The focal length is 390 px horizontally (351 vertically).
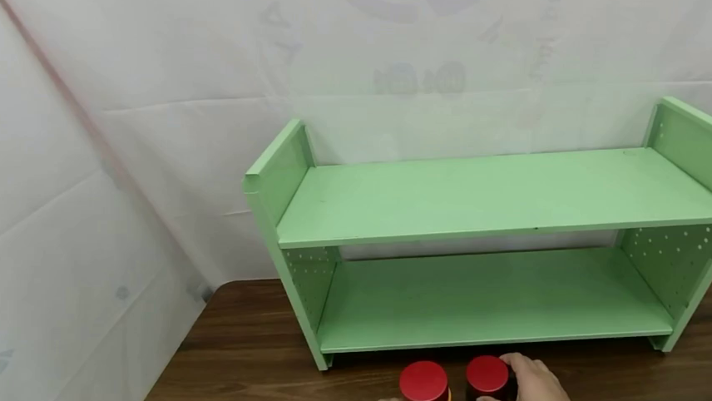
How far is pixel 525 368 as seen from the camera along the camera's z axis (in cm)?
42.8

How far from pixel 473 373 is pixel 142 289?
48.1 cm

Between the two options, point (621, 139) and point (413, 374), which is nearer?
point (413, 374)

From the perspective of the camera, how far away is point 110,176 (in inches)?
23.28

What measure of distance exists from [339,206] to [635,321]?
1.429 feet

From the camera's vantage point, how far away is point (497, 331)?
0.503 metres

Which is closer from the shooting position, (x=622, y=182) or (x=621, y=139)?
(x=622, y=182)

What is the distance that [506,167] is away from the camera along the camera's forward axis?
0.511m

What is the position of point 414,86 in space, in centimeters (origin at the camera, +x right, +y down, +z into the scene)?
(7.4, -15.9, 49.5)

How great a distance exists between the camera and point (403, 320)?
55.2 centimetres

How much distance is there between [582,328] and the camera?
48.1 centimetres

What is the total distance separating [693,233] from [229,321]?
73.0 centimetres

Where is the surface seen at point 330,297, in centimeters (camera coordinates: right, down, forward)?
(-4.0, 17.1, 63.2)

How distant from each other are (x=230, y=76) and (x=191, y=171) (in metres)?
0.196

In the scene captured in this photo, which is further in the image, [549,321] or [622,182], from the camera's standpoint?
[549,321]

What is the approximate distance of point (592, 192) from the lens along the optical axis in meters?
0.423

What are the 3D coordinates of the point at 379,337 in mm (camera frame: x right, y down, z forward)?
(32, 209, 536)

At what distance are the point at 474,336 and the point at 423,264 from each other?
0.637 ft

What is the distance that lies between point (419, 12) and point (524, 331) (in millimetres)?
461

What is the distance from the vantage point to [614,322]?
47.6 cm

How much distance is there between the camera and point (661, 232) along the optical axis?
1.606ft
